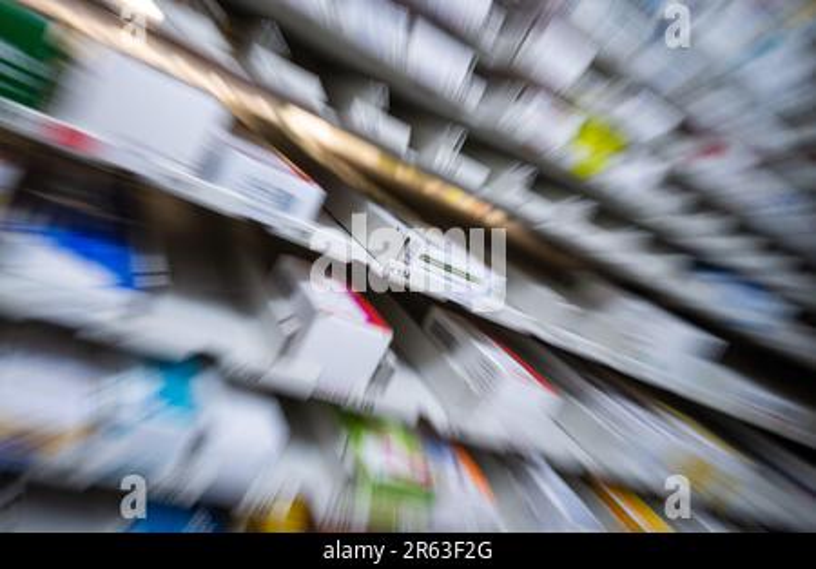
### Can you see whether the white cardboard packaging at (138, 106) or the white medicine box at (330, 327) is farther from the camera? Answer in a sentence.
The white medicine box is the farther one.

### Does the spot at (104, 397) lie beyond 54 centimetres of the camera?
No

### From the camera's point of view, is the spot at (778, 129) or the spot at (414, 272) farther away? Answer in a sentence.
My answer is the spot at (778, 129).

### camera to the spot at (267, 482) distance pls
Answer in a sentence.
That's 35.9 centimetres.

